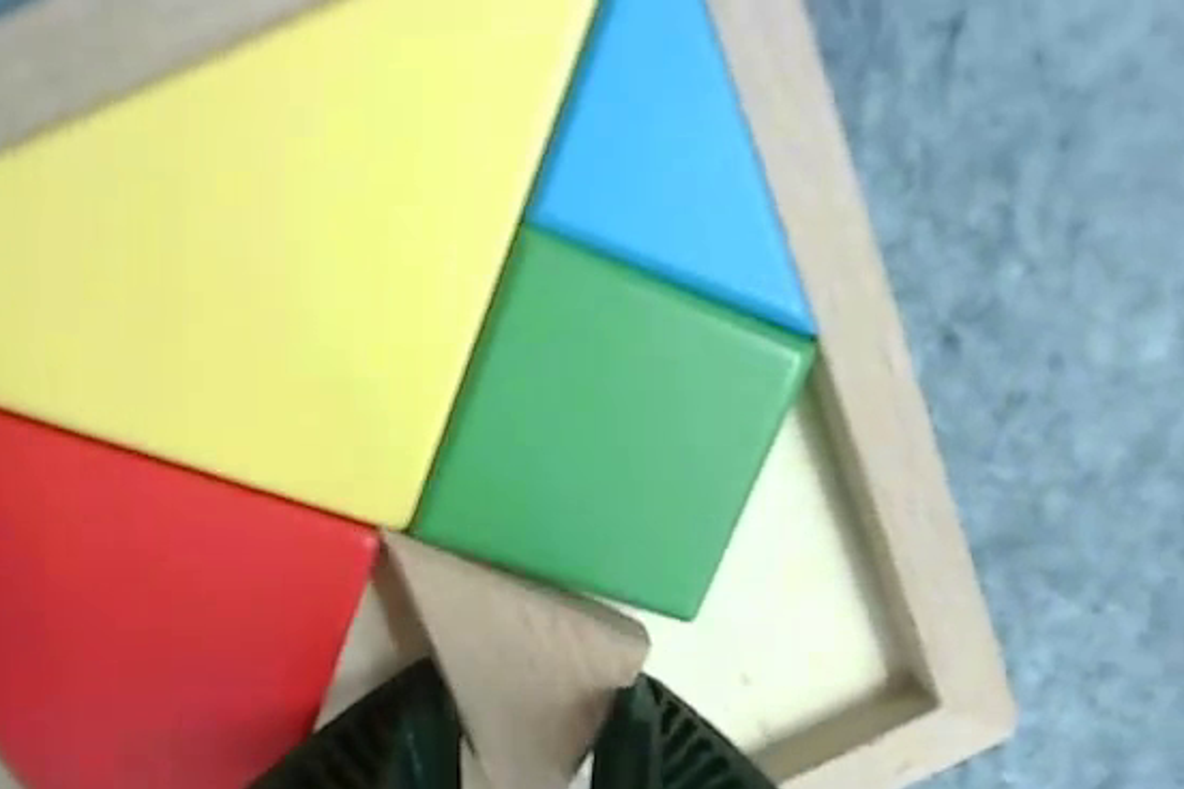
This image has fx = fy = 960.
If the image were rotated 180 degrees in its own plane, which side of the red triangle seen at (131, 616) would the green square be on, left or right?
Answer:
left
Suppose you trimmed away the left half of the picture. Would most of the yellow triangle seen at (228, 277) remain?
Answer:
no
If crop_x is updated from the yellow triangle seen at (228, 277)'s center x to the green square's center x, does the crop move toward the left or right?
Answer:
right
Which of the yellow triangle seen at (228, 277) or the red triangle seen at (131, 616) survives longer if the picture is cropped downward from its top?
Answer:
the red triangle
